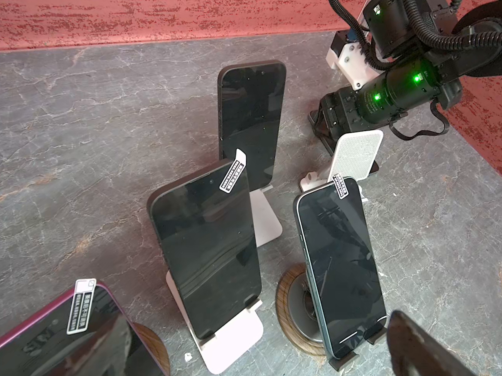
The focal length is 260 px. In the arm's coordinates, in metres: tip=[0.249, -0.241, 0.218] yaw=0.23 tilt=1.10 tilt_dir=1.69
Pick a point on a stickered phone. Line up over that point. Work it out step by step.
Stickered phone: pixel (207, 245)
Going straight down, the gripper lands at: (212, 362)
Error right in the picture ≈ -0.018 m
Error up in the picture ≈ 0.062 m
Picture right, in the arm's axes = (cos(yaw), sin(yaw)) = (cos(0.23), sin(0.23)) = (0.974, 0.228)
Picture up, in the arm's axes = (-sin(yaw), cos(yaw)) = (-0.228, 0.974)
Move = error right * picture right + error up * picture up = -0.018 * (0.974, 0.228) + 0.062 * (-0.228, 0.974) = (-0.032, 0.056) m
Goal = tip + move = (0.249, -0.241) + (-0.032, 0.056) = (0.217, -0.185) m
Distance to move = sqrt((-0.032)^2 + 0.056^2) = 0.064 m
Lined up to begin with (within 0.02 m)? 0.064 >= 0.02, so no
